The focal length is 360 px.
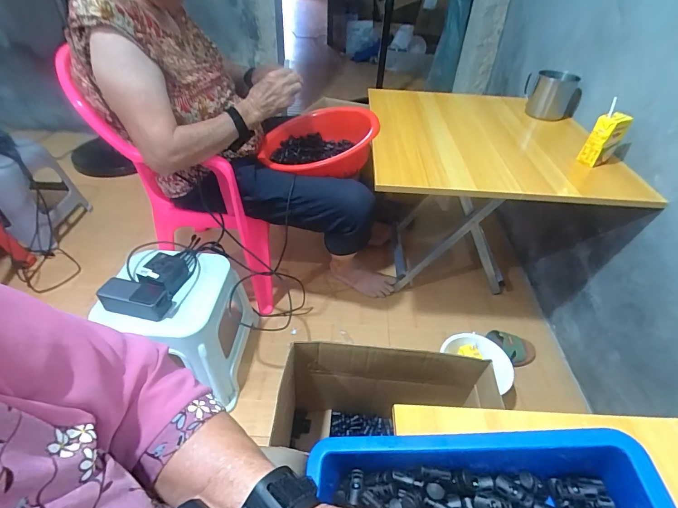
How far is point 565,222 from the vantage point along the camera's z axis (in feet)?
3.436

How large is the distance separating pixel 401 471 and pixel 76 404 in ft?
0.813

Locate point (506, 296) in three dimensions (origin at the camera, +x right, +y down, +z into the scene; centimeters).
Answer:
(56.2, 14.4, 121.1)

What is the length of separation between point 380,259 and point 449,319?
1.080ft

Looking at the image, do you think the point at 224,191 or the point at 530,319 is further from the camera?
the point at 530,319

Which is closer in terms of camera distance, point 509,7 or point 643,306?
point 643,306

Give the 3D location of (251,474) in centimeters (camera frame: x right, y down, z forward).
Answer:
(-6.2, 15.7, 25.7)

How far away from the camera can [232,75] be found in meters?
1.012

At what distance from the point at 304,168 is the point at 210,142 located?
0.721ft

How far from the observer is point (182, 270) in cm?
81.9

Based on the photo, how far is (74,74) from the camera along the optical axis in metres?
0.774

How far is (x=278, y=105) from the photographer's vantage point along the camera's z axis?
2.712ft

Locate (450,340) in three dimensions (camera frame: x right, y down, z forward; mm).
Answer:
(289, 225, 934)

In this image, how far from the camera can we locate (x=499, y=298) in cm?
120.8

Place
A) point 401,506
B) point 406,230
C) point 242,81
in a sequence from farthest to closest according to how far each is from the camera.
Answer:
point 406,230, point 242,81, point 401,506

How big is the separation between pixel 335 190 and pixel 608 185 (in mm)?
604

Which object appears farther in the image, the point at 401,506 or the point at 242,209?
the point at 242,209

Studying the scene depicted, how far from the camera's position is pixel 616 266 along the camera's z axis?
2.846 ft

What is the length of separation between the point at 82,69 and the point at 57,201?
85.9 cm

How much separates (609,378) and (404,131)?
0.872m

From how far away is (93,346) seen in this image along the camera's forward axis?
27.0 cm

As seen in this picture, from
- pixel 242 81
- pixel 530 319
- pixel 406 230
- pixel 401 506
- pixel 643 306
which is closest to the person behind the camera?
pixel 401 506

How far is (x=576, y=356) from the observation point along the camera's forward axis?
99.2 cm
